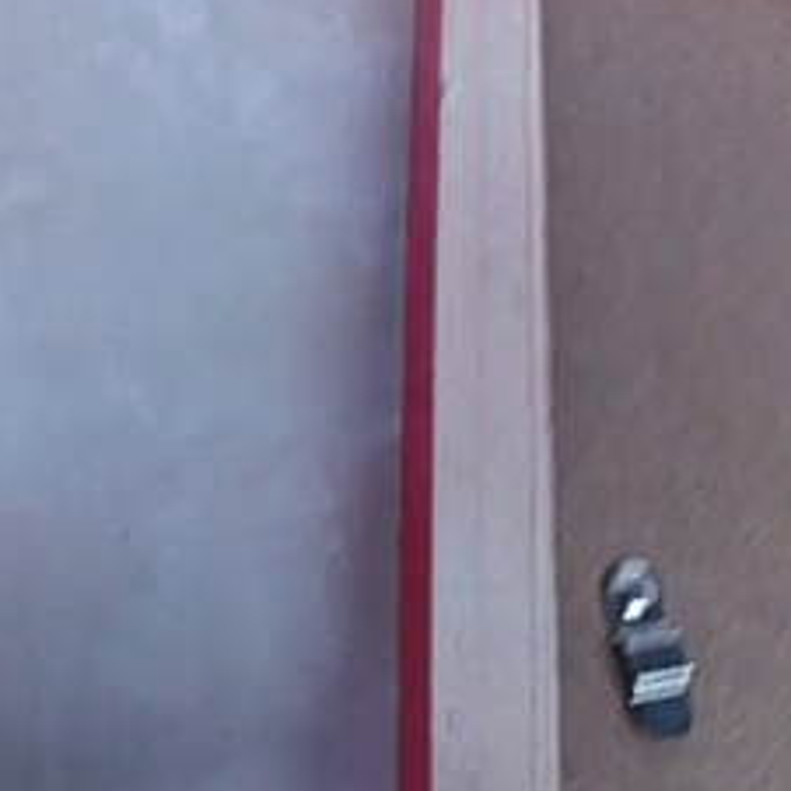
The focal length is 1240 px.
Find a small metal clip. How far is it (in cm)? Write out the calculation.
Position in the image: (645, 638)
Edge pixels: (625, 562), (675, 737)
Size in pixels = sqrt((675 - 625)**2 + (737 - 562)**2) = 182 px
True size ~ 2.3 cm
Depth = focal length * true size / size in pixels = 1240 * 2.3 / 182 = 15.7 cm
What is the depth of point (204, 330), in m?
0.165
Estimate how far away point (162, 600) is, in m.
0.154
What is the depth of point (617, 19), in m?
0.183
